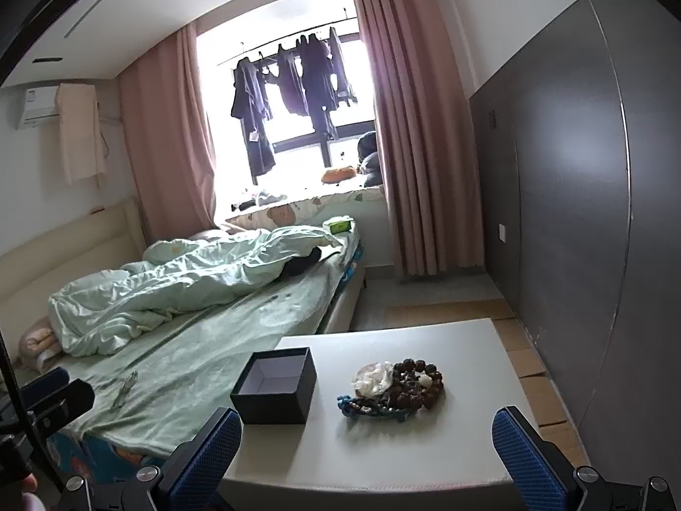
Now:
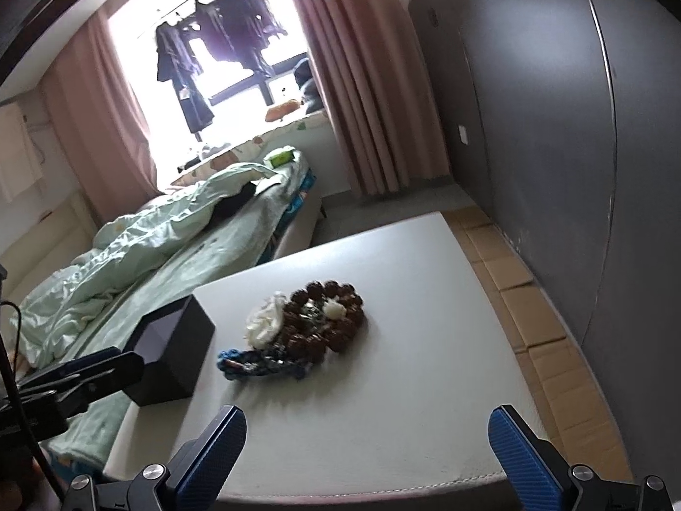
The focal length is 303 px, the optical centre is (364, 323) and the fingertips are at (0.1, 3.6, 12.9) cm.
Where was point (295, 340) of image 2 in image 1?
[403, 396]
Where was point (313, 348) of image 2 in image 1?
[414, 403]
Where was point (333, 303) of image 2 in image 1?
[425, 376]
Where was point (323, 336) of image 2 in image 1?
[421, 397]
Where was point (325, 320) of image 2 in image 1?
[418, 386]
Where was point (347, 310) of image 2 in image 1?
[434, 382]
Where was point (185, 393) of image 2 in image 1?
[301, 420]
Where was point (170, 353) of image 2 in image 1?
[299, 391]
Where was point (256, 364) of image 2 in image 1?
[370, 408]
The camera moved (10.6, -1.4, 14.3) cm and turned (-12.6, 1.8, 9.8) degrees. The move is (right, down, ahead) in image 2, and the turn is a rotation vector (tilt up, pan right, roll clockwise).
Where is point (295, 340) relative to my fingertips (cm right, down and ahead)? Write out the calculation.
Same point in image 1: (403, 396)
Lens distortion: small
Without the rotation = (403, 396) rotated by (12.6, -1.8, -9.8) degrees = (398, 322)
Parallax in x = 398 - 295 = 103 px
Pixels from centre = 398 - 364 = 34 px
Depth = (focal length * move right - pixels from centre * move ahead) / parallax = (303 * 10.6 - 34 * 14.3) / 103 = (3211.8 - 486.2) / 103 = 2725.6 / 103 = 26.5 cm
Right of the camera = (x - centre x) * depth / focal length = (295 - 364) * 26.5 / 303 = -6.0 cm
Down from the camera = (y - centre y) * depth / focal length = (340 - 323) * 26.5 / 303 = 1.5 cm
From the fingertips = (right, down, depth) - fingertips = (-6.0, 1.5, 26.5) - (0.1, 3.6, 12.9) = (-6.1, -2.1, 13.6) cm
Between the fingers? no
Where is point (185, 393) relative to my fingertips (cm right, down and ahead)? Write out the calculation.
Same point in image 1: (301, 420)
Lens distortion: too large to triangulate
Depth by eye: about 27.3 cm
Right of the camera: about -18.9 cm
Down from the camera: about 7.3 cm
From the fingertips = (right, down, depth) - fingertips = (-18.9, 7.3, 27.3) - (0.1, 3.6, 12.9) = (-19.0, 3.7, 14.4) cm
Between the fingers? no
